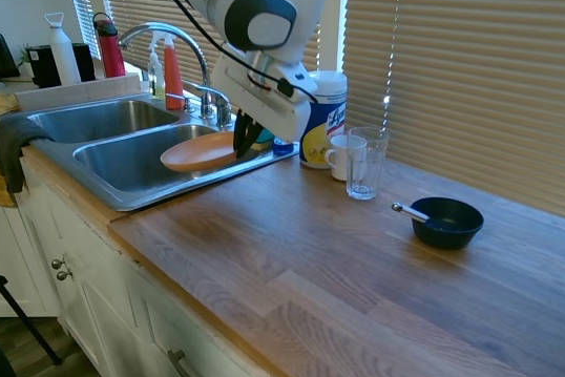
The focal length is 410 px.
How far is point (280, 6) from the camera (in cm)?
54.8
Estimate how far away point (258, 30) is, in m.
0.554
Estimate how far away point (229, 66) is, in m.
0.717
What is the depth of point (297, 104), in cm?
66.5
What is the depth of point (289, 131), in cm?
69.6
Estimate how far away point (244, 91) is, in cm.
71.7
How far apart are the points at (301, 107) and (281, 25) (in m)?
0.136
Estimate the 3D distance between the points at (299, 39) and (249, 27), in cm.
10.7
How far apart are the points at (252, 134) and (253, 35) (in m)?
0.218
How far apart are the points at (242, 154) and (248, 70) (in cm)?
17.3
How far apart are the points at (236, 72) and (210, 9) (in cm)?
16.0
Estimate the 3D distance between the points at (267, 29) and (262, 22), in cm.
1.4
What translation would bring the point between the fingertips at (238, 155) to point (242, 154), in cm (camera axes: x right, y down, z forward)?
0.7, 0.0, -1.1
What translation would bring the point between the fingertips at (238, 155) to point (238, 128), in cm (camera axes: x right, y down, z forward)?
0.5, -4.3, -4.1
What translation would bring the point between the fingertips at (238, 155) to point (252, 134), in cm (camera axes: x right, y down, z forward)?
3.2, -2.9, -5.4
